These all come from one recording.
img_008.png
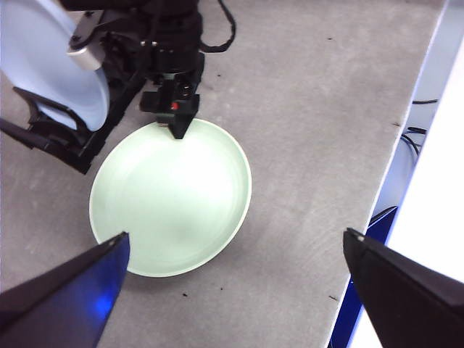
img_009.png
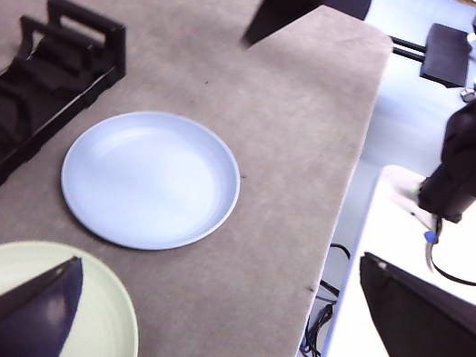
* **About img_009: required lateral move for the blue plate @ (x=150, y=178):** Left.
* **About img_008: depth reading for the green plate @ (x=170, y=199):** 414 millimeters.
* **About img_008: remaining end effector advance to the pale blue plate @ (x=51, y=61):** 336 millimeters.
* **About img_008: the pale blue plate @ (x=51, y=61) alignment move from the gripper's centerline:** Left by 241 millimeters; up by 59 millimeters.
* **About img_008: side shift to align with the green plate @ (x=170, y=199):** Left by 84 millimeters.
